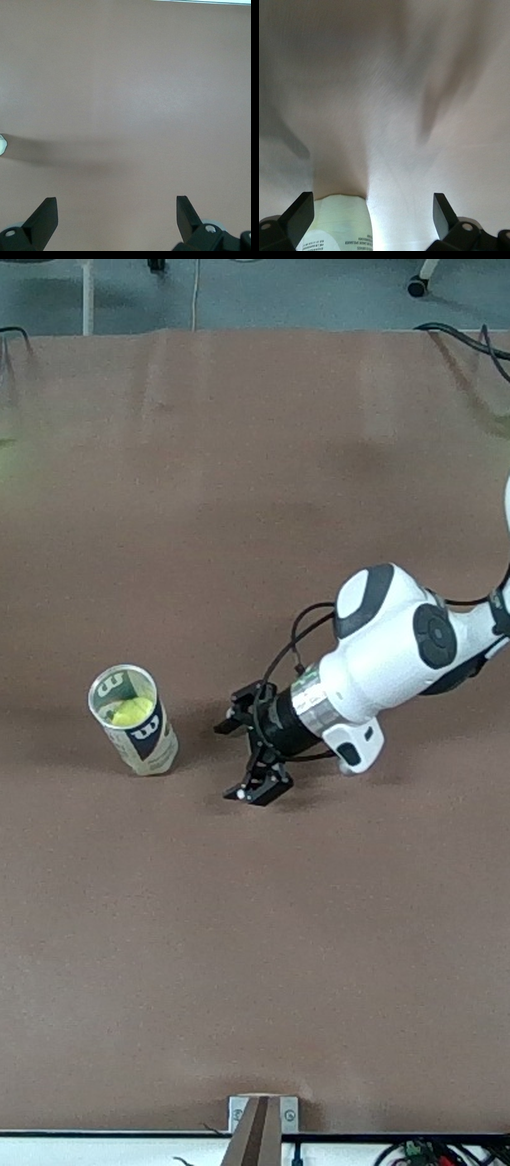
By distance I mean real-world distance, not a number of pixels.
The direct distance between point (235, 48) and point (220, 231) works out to 65 centimetres.
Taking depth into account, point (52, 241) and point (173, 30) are 76 centimetres apart.
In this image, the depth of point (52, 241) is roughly 64 centimetres.
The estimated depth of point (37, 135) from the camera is 63 centimetres.
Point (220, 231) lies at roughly 10 centimetres from the camera.
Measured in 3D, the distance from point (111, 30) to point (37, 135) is 39 centimetres.
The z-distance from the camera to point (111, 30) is 61 centimetres.
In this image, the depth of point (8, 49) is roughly 61 centimetres.
